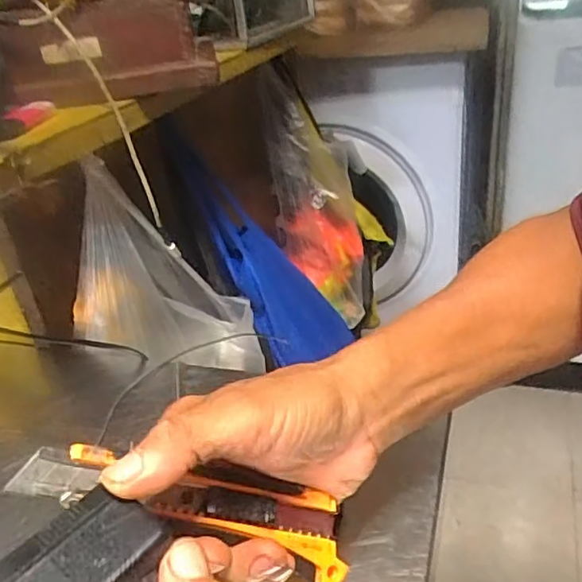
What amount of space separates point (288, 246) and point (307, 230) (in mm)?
48

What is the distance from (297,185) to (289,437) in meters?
0.800

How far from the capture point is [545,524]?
3.898 ft

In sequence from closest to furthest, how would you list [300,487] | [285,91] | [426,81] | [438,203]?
[300,487]
[285,91]
[426,81]
[438,203]

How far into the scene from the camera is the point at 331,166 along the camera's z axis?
1007 mm

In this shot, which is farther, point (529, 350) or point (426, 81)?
point (426, 81)

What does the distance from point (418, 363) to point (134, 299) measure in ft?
1.113

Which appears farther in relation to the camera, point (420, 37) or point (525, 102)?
point (420, 37)

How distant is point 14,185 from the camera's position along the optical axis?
1.299ft

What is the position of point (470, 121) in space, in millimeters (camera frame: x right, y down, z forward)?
(394, -373, 1316)

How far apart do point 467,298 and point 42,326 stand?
386mm

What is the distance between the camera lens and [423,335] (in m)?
0.313

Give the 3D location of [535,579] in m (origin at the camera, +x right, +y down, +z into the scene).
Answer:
(0.448, 0.528, 1.098)

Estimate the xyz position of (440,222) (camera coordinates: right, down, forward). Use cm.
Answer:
(35.8, -16.4, 143.0)

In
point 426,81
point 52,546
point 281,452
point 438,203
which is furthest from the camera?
point 438,203

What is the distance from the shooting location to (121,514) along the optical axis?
21.5 cm

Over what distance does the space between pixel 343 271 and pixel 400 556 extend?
2.381 feet

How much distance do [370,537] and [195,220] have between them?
423 mm

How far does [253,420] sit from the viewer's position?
239mm

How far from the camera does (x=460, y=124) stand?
1.316 meters

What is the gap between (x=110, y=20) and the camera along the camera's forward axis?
498 mm

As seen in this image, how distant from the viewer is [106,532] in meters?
0.210

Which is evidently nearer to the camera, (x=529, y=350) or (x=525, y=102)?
(x=529, y=350)
